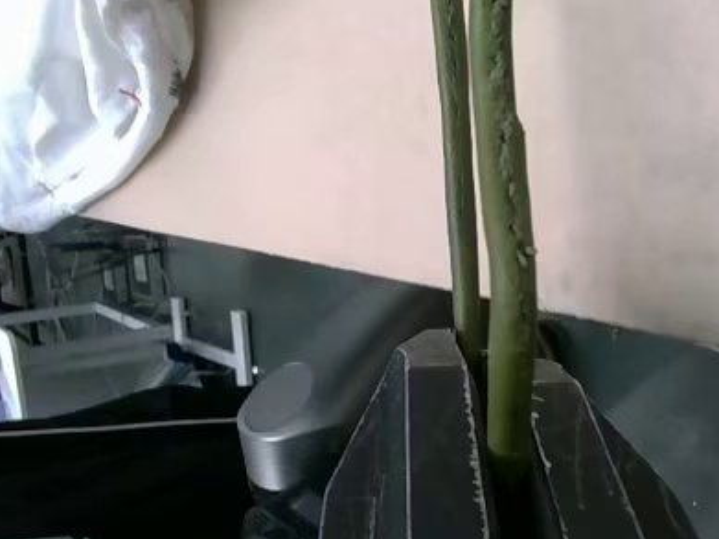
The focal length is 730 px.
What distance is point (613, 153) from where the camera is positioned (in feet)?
0.357

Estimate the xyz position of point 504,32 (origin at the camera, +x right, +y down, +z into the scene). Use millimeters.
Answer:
(14, -22, 70)

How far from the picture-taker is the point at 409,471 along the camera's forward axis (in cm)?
6.2

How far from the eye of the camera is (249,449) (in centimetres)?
50.2

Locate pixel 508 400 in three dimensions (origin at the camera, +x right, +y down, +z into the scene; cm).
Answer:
(1.4, 1.2, 6.6)

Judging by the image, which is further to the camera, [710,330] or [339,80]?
[339,80]

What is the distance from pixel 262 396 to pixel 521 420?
1.565ft

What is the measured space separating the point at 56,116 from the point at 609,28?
0.255 metres

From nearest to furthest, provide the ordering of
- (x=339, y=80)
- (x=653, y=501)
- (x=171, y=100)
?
(x=653, y=501) < (x=339, y=80) < (x=171, y=100)

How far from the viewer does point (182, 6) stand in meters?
0.221

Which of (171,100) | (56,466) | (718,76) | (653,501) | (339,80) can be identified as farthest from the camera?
(56,466)

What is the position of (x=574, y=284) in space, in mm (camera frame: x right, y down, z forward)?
(36, 2, 119)

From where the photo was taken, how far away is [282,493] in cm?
48.7

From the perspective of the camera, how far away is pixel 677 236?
10.2 cm

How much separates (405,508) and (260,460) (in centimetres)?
45.7

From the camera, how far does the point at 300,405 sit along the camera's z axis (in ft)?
1.641

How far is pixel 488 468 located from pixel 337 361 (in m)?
0.456

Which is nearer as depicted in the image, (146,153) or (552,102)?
(552,102)

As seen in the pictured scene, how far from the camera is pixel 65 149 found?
312 mm

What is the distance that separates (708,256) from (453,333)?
3.8cm

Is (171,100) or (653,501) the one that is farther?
(171,100)

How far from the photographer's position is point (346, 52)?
16.1cm

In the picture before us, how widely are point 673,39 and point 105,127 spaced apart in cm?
22.2
